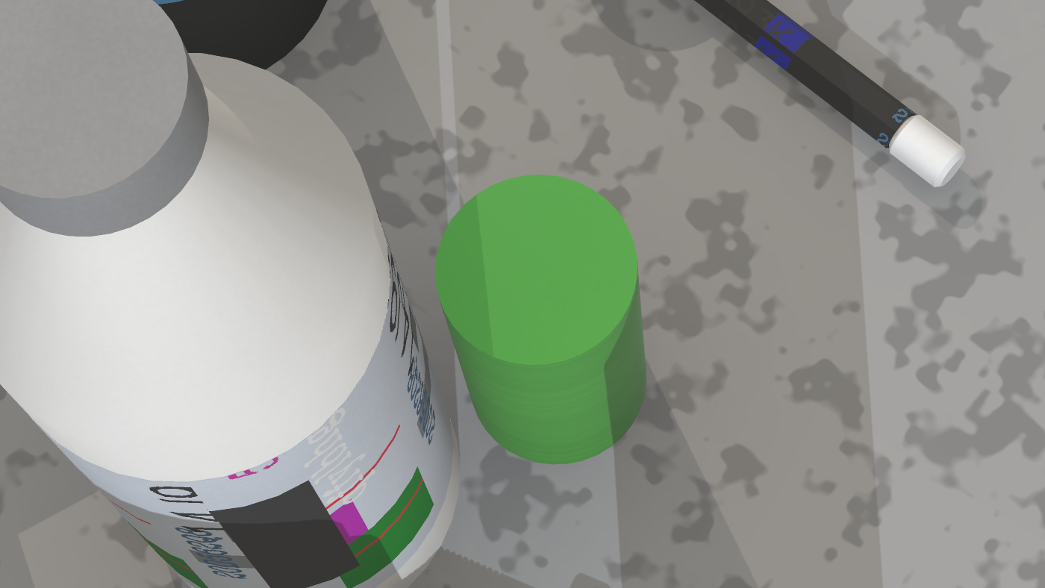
I'd like the distance from the camera to the bottle near (211, 308).
~31.9 centimeters
I'd like the distance from the camera to the point at (9, 368).
~33.4 centimeters
I'd like the distance from the camera to the cylinder near (545, 316).
~40.4 centimeters
